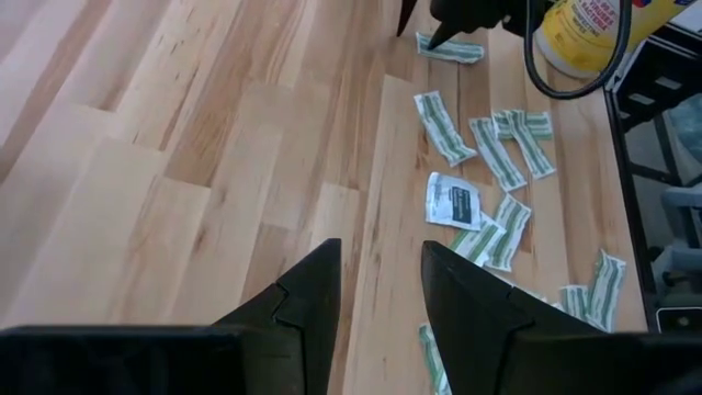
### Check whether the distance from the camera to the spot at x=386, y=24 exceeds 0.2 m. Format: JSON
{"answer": true}

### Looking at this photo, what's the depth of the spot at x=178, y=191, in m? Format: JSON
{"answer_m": 0.280}

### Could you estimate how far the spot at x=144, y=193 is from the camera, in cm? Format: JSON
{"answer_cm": 27.2}

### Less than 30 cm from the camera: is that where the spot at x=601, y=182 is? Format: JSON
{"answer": false}

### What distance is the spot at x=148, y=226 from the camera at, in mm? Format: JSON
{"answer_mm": 265}

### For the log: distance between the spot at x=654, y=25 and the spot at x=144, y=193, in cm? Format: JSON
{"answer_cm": 54.9}

